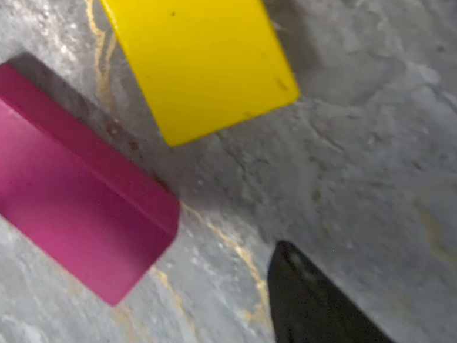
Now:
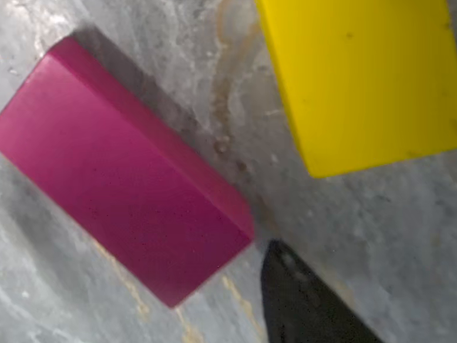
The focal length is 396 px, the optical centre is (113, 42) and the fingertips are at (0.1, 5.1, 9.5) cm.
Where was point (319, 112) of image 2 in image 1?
[162, 86]
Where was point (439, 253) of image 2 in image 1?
[321, 207]
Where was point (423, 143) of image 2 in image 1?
[257, 103]
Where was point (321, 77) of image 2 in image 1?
[158, 54]
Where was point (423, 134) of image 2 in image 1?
[255, 94]
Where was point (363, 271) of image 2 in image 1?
[257, 232]
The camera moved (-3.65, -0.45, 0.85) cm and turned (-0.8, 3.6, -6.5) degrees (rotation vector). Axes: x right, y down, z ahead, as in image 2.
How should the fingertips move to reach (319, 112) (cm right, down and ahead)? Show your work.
Match in image 1: (162, 86)
Lens distortion: small
Corrected for the turn = (162, 86) rotated by (0.8, -3.6, 6.5) degrees = (132, 84)
Parallax in x = 132 - 319 = -187 px
Pixels from centre = 132 - 113 = 19 px
Depth = (focal length * move right - pixels from centre * move ahead) / parallax = (396 * (-3.65) - 19 * 0.85) / (-187) = (-1445.4 - 16.15) / (-187) = -1461.55 / (-187) = 7.8 cm
Right of the camera = (x - centre x) * depth / focal length = (319 - 113) * 7.8 / 396 = 4.1 cm
Down from the camera = (y - centre y) * depth / focal length = (112 - 42) * 7.8 / 396 = 1.4 cm
Offset = (right, down, depth) - fingertips = (4.1, 1.4, 7.8) - (0.1, 5.1, 9.5) = (4.0, -3.7, -1.7) cm
Between the fingers? no
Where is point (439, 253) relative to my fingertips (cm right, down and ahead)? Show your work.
Match in image 1: (321, 207)
Lens distortion: small
Corrected for the turn = (321, 207) rotated by (0.8, -3.6, 6.5) degrees = (270, 216)
Parallax in x = 270 - 439 = -169 px
Pixels from centre = 270 - 113 = 157 px
Depth = (focal length * move right - pixels from centre * move ahead) / parallax = (396 * (-3.65) - 157 * 0.85) / (-169) = (-1445.4 - 133.45) / (-169) = -1578.85 / (-169) = 9.3 cm
Right of the camera: about 7.7 cm
Down from the camera: about 4.7 cm
Offset = (right, down, depth) - fingertips = (7.7, 4.7, 9.3) - (0.1, 5.1, 9.5) = (7.6, -0.4, -0.2) cm
Between the fingers? no
